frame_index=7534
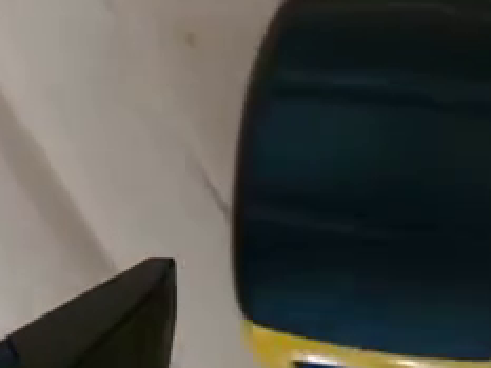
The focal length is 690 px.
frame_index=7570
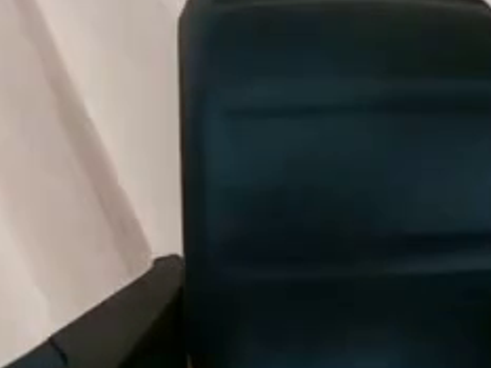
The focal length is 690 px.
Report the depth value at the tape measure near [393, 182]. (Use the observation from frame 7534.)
Roughly 0.099 meters from the viewpoint.

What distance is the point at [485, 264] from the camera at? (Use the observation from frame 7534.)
Approximately 0.096 meters.

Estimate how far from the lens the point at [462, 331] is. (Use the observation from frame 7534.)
The camera is 0.099 meters from the point at [462, 331].

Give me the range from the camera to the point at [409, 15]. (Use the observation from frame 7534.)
The depth is 0.106 meters.

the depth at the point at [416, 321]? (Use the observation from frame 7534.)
I'd estimate 0.100 meters.

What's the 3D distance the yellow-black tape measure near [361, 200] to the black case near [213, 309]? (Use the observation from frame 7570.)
It comes to 0.022 meters.

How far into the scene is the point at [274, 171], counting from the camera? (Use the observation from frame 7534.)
About 0.104 meters from the camera.

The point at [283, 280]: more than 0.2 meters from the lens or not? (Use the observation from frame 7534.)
No

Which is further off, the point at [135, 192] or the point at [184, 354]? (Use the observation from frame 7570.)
The point at [135, 192], by depth.

